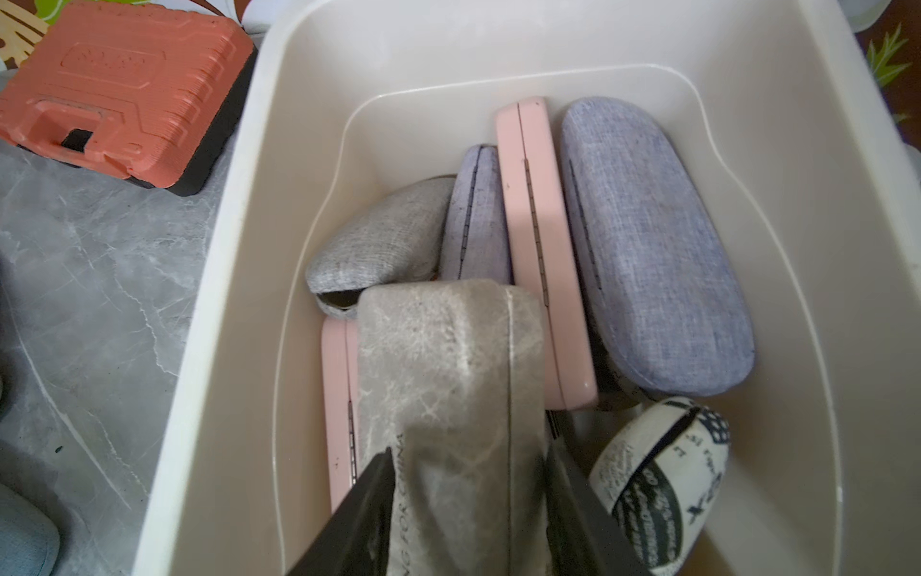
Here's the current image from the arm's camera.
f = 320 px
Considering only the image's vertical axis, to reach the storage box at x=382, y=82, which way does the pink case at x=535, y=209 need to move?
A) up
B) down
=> A) up
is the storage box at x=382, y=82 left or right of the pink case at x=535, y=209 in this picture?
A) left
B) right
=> A) left
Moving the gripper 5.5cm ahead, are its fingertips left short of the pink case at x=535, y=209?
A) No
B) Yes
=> B) Yes
